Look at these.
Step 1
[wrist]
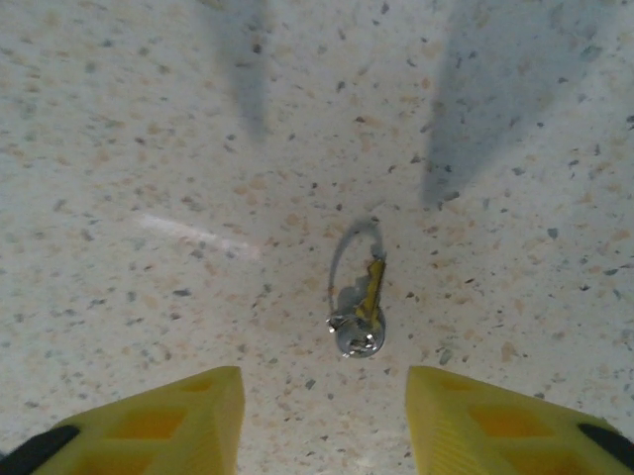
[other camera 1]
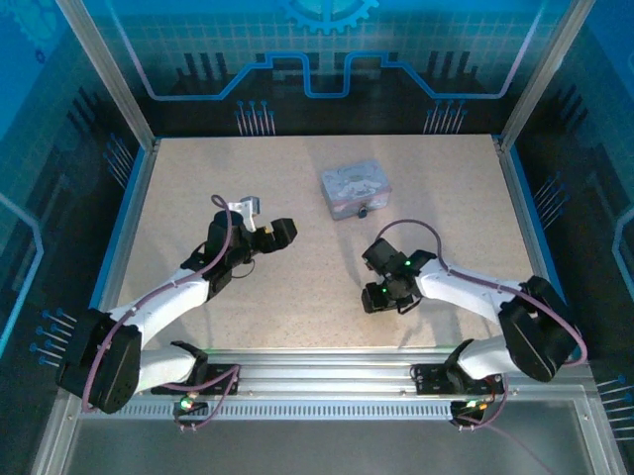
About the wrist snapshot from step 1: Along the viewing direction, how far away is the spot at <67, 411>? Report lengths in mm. It's roughly 144 mm from the lens.
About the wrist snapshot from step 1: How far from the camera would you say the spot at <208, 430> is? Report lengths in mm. Roughly 68 mm from the viewpoint.
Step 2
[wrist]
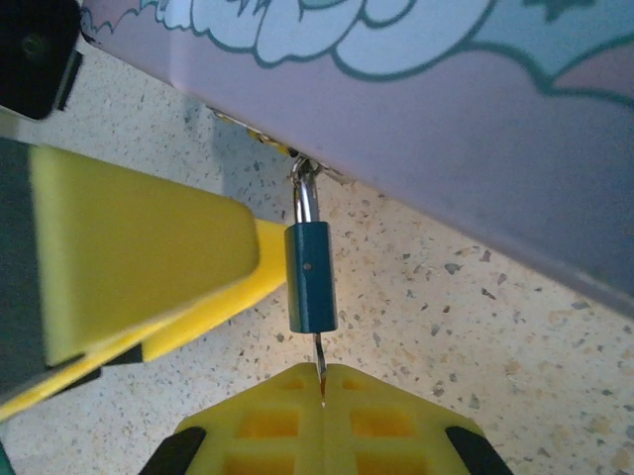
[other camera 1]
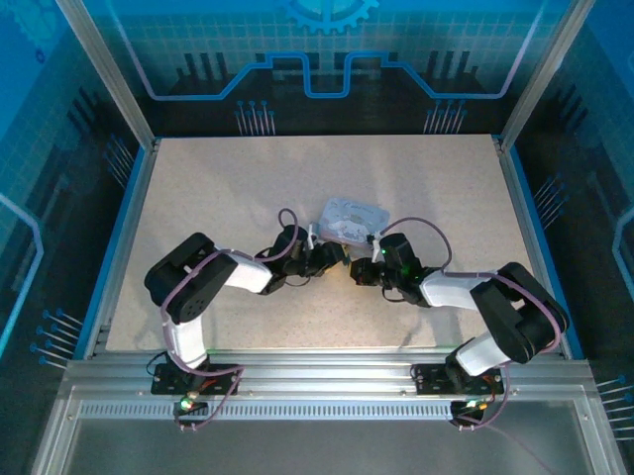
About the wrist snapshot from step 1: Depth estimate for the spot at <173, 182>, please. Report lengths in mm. The camera is 108 mm from the spot at <173, 182>.
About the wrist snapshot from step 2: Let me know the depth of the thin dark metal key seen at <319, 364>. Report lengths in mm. It's roughly 88 mm from the lens.
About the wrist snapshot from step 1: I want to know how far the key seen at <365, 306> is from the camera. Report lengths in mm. Approximately 107 mm.
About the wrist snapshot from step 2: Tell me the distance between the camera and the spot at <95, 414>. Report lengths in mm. 236 mm.
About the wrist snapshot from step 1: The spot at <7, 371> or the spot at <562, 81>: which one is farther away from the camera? The spot at <7, 371> is the more distant one.
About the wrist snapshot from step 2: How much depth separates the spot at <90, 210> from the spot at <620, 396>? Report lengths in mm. About 22 mm further away.
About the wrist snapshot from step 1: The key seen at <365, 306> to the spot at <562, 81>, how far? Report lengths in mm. 70 mm
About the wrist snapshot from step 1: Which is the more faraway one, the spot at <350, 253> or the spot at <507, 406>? The more distant is the spot at <350, 253>.
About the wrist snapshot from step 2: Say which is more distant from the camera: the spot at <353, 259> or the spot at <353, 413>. The spot at <353, 259> sits farther back.
